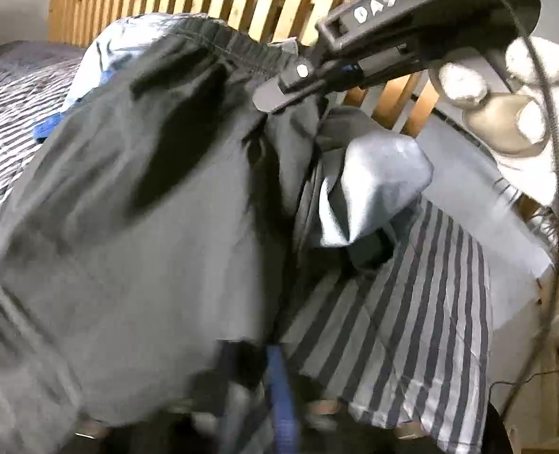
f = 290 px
I want to know how far point <485, 333> is from the camera.
a. 13.2 cm
b. 23.4 cm
c. 7.5 cm
d. 41.4 cm
Answer: b
I want to know how far point <356, 288> is from the camera.
a. 21.5 cm
b. 54.5 cm
c. 34.3 cm
Answer: a
I want to know how far point <464, 337> is from the camera.
a. 21.9 cm
b. 10.9 cm
c. 15.5 cm
Answer: a
I want to know how far point <433, 326> is from the camera.
a. 4.9 cm
b. 10.2 cm
c. 21.5 cm
d. 45.3 cm
Answer: c
